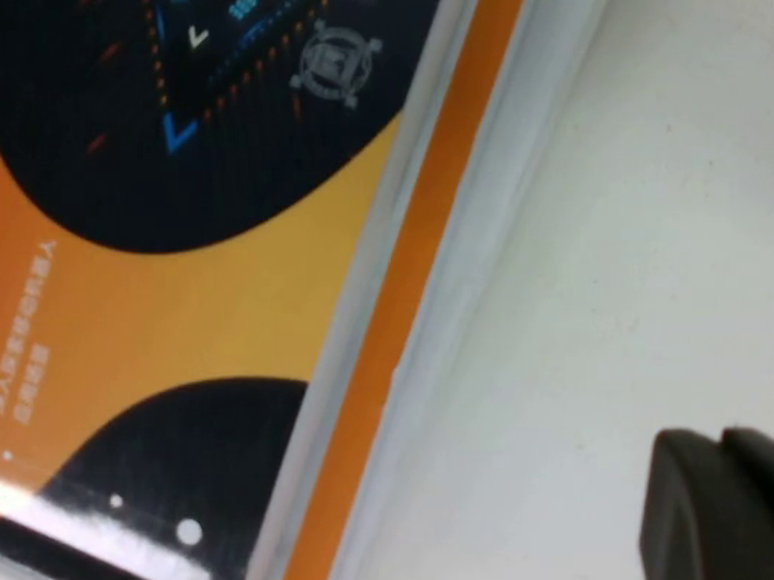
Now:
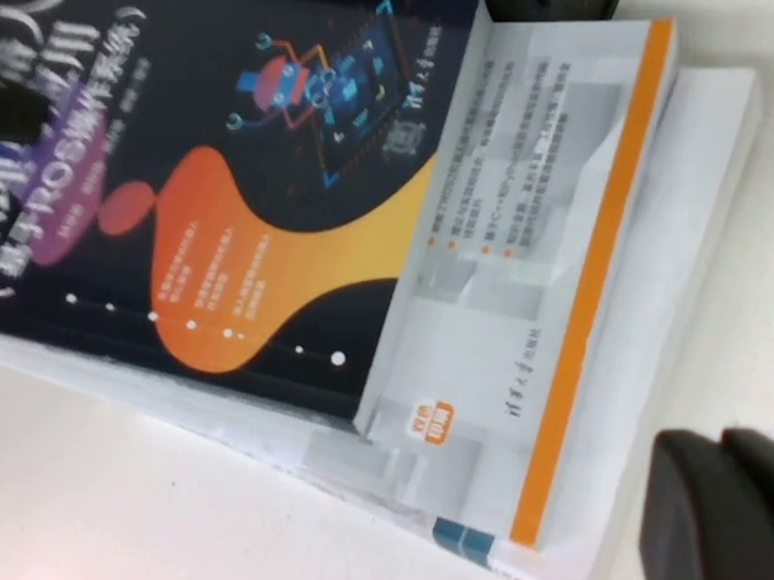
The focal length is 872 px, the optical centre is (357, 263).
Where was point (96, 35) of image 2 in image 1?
out of view
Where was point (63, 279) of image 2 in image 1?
out of view
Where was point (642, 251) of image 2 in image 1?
[499, 238]
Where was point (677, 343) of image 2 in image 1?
[530, 365]
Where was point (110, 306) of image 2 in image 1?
out of view
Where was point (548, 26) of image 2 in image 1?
out of view
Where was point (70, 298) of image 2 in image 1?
out of view
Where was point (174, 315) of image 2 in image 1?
out of view
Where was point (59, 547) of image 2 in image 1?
out of view
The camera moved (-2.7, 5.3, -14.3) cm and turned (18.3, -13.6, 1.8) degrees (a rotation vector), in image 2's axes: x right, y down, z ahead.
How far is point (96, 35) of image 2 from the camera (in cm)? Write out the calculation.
In image 1: out of view, so can't triangulate
Depth ~ 42.4 cm
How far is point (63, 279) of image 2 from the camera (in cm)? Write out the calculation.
In image 1: out of view, so can't triangulate
Depth ~ 37.5 cm
